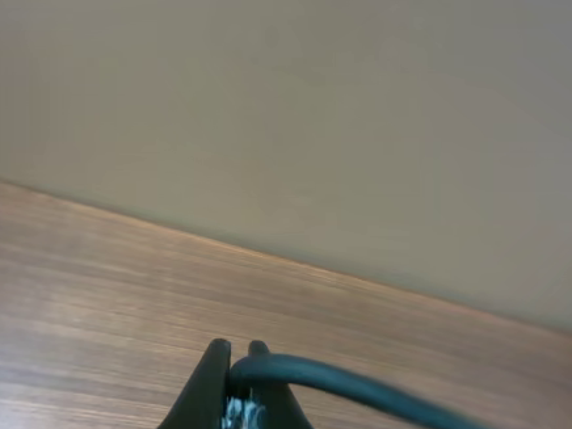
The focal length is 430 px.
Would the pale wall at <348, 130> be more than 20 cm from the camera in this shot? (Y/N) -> Y.
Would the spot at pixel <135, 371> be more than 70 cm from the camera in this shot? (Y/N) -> N.
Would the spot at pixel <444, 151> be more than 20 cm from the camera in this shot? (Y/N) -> Y.
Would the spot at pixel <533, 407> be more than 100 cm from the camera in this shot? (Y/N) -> N.
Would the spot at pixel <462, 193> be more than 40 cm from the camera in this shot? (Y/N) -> Y.
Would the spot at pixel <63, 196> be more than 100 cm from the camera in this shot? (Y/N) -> N.
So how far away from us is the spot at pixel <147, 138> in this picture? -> 52.0 cm.
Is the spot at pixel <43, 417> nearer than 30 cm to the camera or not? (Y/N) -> N.
